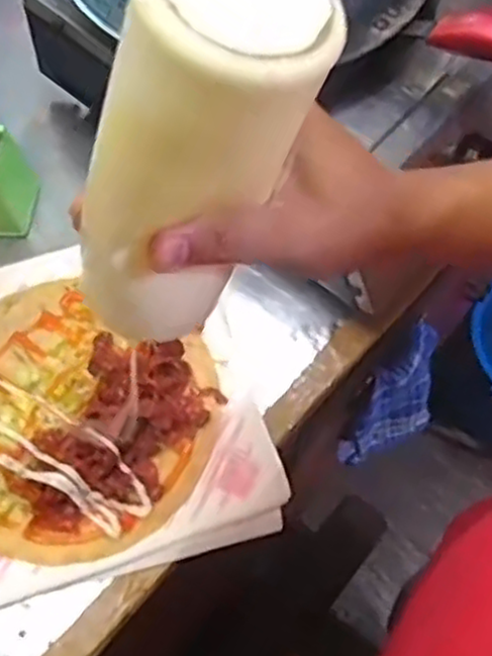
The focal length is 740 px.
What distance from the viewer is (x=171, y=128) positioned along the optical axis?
23.8cm

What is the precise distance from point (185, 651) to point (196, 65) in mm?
1277

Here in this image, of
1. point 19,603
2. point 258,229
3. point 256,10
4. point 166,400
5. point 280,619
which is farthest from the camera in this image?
point 280,619

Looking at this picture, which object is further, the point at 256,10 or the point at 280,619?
the point at 280,619

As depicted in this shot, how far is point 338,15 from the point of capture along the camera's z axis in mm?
232

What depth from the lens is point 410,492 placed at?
1481 mm

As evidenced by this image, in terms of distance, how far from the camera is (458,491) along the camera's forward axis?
1502 mm

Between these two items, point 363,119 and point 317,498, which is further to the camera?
point 317,498

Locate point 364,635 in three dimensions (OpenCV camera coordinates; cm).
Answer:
(21.6, 56.2, 139.4)

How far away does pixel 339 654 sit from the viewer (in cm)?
138.8

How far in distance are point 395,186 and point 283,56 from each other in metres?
0.144

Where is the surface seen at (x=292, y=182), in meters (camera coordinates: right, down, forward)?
(0.020, -0.062, 0.315)

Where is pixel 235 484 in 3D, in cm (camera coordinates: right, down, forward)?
(-0.7, 10.9, 52.5)

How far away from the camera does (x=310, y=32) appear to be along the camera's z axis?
0.728 ft

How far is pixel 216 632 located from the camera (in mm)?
1345

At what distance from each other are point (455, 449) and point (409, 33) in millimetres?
1141

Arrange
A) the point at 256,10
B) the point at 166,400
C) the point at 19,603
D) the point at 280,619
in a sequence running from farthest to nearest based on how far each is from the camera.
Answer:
the point at 280,619
the point at 166,400
the point at 19,603
the point at 256,10

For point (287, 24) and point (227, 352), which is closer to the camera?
point (287, 24)

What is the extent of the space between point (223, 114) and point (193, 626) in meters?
1.259

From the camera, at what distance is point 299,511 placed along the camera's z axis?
56.66 inches

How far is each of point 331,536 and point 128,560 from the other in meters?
0.991

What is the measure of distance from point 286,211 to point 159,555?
11.71 inches

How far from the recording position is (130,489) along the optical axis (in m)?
0.524
